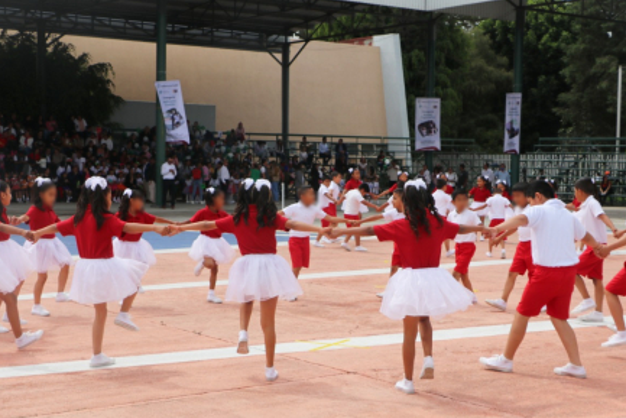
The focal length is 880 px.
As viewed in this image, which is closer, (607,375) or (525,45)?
(607,375)

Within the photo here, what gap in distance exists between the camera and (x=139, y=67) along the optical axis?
4061 cm

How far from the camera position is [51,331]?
967 centimetres

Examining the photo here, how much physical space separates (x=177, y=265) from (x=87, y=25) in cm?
2355

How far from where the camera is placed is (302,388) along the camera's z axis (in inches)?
283

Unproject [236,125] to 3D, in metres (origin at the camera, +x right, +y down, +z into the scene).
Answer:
(-3.73, -4.08, 42.88)

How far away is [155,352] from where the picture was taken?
8.68m

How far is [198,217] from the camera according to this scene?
11006 mm

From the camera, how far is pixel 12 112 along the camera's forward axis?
1300 inches

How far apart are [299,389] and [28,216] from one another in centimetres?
473

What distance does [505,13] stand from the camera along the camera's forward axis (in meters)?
33.1

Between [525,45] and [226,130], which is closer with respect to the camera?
[226,130]

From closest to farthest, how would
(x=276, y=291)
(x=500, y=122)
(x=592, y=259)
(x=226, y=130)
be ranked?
(x=276, y=291), (x=592, y=259), (x=226, y=130), (x=500, y=122)

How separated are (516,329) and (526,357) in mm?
890

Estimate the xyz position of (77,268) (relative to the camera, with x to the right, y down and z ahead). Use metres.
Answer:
(-2.13, 0.54, 7.94)

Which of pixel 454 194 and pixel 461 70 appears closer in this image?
pixel 454 194

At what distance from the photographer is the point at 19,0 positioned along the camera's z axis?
33.0m

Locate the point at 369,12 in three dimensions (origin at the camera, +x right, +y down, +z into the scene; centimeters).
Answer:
(213, -743, 3336)

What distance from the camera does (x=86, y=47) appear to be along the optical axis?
1525 inches

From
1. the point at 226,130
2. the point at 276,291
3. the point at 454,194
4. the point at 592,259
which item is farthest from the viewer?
the point at 226,130

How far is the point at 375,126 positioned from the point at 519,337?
39.6 m

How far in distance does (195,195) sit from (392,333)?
2359cm

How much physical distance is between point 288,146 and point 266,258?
31710 millimetres
